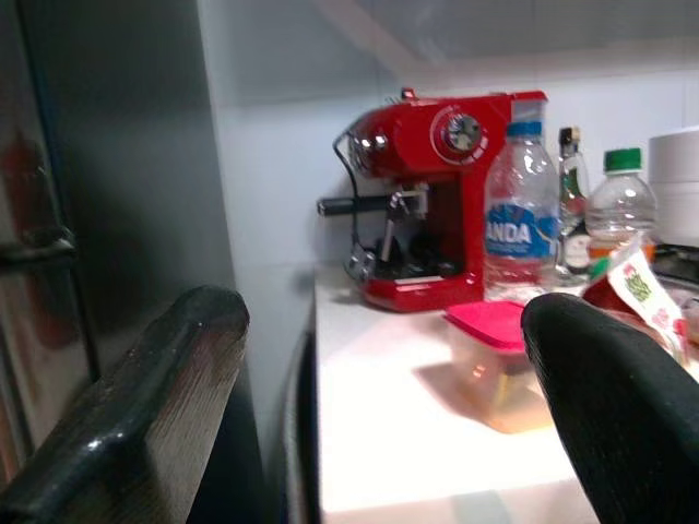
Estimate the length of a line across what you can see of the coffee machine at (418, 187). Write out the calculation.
Actual size ≈ 28.3 cm
Endpoints: (379, 306), (447, 99)
Size in the image = √((447 - 379)² + (306 - 99)²) = 218 px
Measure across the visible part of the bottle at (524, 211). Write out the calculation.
Actual size ≈ 6.0 cm
Endpoints: (485, 211), (558, 212)
Size in the image = √((558 - 485)² + (212 - 211)²) = 73 px
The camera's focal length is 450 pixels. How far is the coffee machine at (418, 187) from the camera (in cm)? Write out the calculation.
Distance = focal length × actual size / size in the image = 450 × 28.3 / 218 = 58.4 cm
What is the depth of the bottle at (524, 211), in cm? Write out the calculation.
Distance = focal length × actual size / size in the image = 450 × 6.0 / 73 = 37.0 cm
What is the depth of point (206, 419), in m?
0.08
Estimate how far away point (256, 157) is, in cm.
76.3
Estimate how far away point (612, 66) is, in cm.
83.6
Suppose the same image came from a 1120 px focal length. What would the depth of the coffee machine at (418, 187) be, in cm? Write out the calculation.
Distance = focal length × actual size / size in the image = 1120 × 28.3 / 218 = 145.4 cm
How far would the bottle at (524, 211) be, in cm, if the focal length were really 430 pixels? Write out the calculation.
Distance = focal length × actual size / size in the image = 430 × 6.0 / 73 = 35.3 cm
